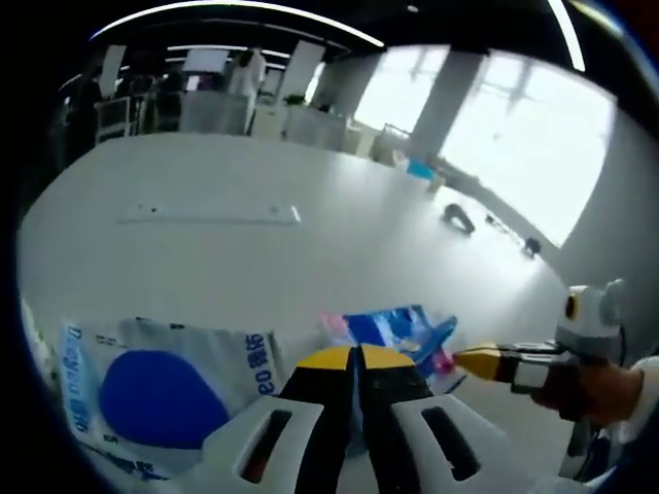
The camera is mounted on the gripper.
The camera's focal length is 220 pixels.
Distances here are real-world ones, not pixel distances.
est. distance pixel <406, 126> to pixel <205, 336> ... 333 cm.
depth reading for pixel <515, 332> ... 30 cm.
pixel <307, 325> depth estimate ... 20 cm.
